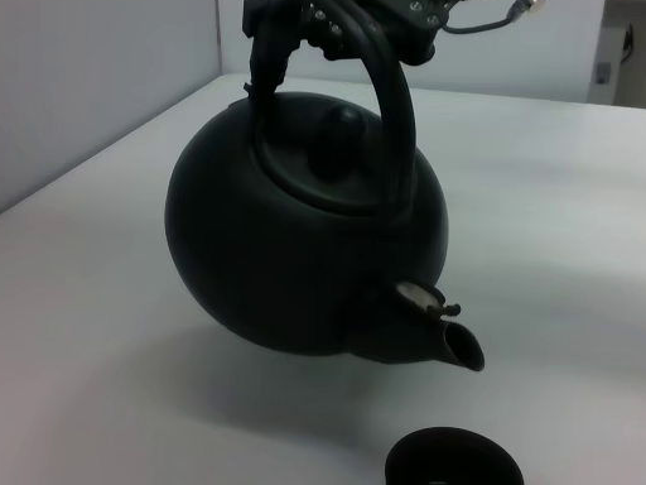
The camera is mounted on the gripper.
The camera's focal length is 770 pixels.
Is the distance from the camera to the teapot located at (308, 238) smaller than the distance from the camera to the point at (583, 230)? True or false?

True

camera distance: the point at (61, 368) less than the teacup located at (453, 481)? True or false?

False

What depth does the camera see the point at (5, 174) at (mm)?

Approx. 554 mm

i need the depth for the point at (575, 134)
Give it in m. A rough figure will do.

Approx. 0.70 m

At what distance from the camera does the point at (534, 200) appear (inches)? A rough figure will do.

Approx. 23 in

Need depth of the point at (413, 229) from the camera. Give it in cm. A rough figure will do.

Approx. 32 cm

